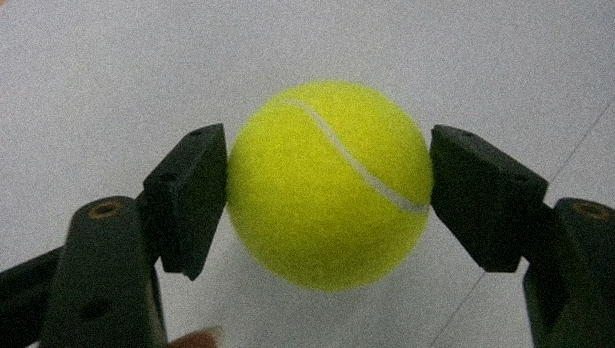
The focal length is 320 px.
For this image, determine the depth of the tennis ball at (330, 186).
The camera is 73 millimetres from the tennis ball at (330, 186).
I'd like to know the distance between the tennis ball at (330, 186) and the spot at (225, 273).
Just about 105 millimetres.
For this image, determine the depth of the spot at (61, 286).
52 millimetres from the camera.
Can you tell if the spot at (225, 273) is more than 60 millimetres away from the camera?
yes
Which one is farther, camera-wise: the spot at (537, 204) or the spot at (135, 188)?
The spot at (135, 188) is the farther one.
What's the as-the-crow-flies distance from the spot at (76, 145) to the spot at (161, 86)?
Estimated: 55 millimetres.
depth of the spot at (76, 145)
It's roughly 167 millimetres from the lens.
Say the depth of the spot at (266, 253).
Depth: 83 millimetres.
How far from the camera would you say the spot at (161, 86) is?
Looks like 174 millimetres.
